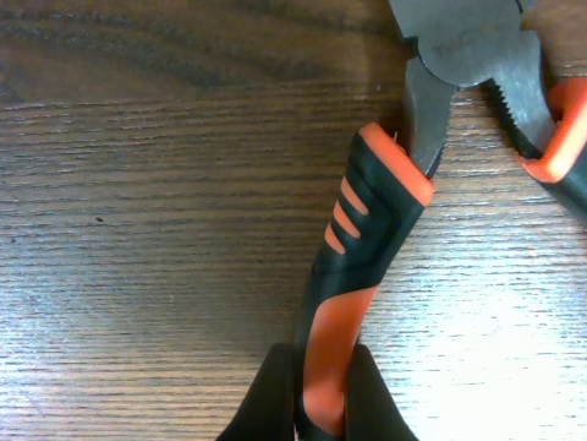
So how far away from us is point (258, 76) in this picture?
It's about 8.2 centimetres away.

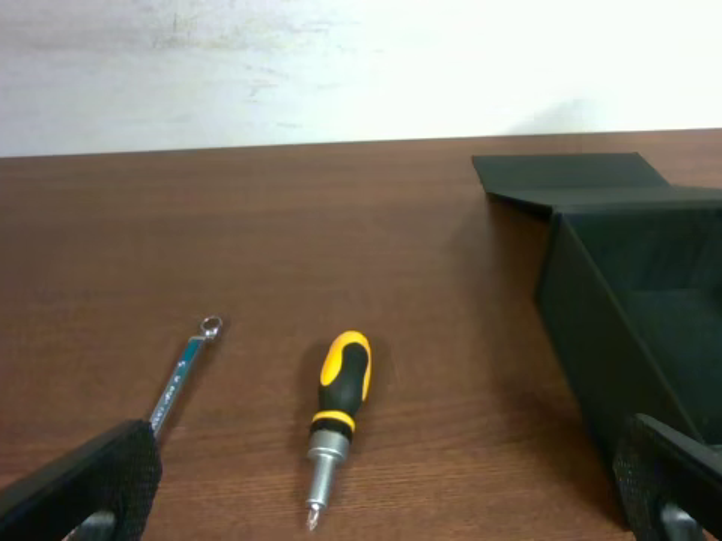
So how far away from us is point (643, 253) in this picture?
It's about 34.0 centimetres away.

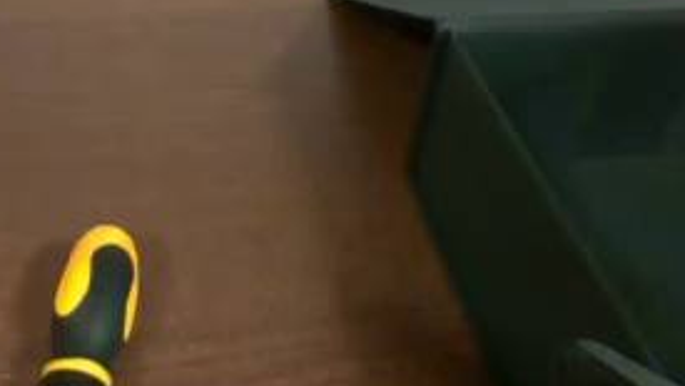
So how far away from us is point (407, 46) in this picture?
It's about 48.2 centimetres away.

